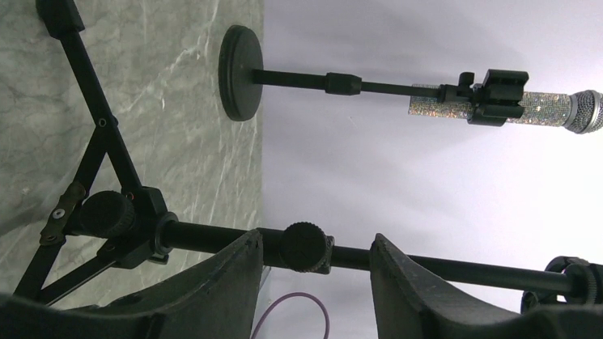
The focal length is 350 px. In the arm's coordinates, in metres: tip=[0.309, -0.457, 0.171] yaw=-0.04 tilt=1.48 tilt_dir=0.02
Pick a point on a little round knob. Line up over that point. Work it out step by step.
Little round knob: at (108, 213)
Spot straight below the gripper: (302, 236)
Offset right in the picture ≈ 0.002 m
Offset up in the picture ≈ 0.000 m
Picture right, in the arm's axes = (cos(yaw), sin(yaw)) = (cos(-0.04), sin(-0.04)) = (0.999, -0.040)
Picture up, in the arm's axes = (-sin(yaw), cos(yaw)) = (0.040, 0.999)
Move = offset right · picture right + offset up · picture up = 0.002 · (0.999, -0.040) + 0.000 · (0.040, 0.999) = (0.002, 0.000) m
Target = tip + move = (0.309, -0.457) + (0.002, 0.000) = (0.311, -0.457) m
Length of the move = √(0.002² + 0.000²) = 0.002 m
Lined up before moving (within 0.02 m)? 0.002 < 0.02, so yes
